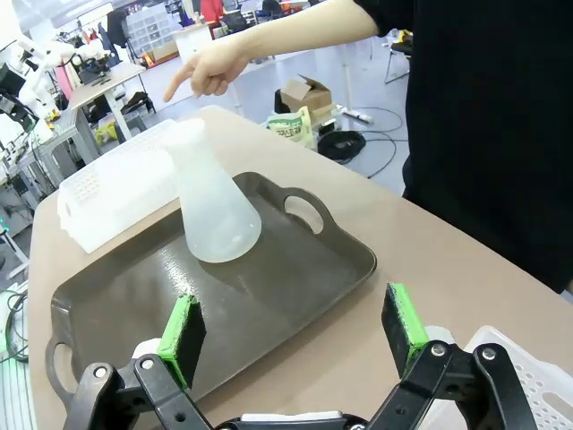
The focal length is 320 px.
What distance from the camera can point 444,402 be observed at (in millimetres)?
232

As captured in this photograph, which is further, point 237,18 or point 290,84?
point 237,18

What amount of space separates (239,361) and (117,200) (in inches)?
13.09

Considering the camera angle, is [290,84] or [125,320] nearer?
[125,320]

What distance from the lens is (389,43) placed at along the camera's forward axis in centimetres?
416.7

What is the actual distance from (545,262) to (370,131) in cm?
217.3

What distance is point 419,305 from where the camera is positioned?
12.36 inches

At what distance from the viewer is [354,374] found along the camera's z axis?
0.278m

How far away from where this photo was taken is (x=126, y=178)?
656 millimetres

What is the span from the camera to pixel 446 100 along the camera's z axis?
35.2cm

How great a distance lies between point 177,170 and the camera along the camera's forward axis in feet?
1.116

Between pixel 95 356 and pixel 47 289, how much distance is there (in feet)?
0.705

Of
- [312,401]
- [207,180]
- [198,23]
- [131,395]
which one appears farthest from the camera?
[198,23]

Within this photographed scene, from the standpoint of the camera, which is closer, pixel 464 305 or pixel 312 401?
pixel 312 401

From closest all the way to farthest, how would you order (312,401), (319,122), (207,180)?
(312,401), (207,180), (319,122)

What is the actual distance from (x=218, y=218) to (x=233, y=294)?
9.1cm

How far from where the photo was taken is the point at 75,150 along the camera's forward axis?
234.9 centimetres

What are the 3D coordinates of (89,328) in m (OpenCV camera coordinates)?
(-0.271, 0.144, 0.369)

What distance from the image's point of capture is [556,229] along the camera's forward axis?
305 millimetres

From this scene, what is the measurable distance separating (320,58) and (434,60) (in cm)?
438.4

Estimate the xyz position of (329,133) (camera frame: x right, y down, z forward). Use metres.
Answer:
(0.302, -0.653, 2.288)

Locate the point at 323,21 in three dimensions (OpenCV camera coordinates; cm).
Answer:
(5.2, -29.0, 40.2)

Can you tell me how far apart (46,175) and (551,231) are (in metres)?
2.738
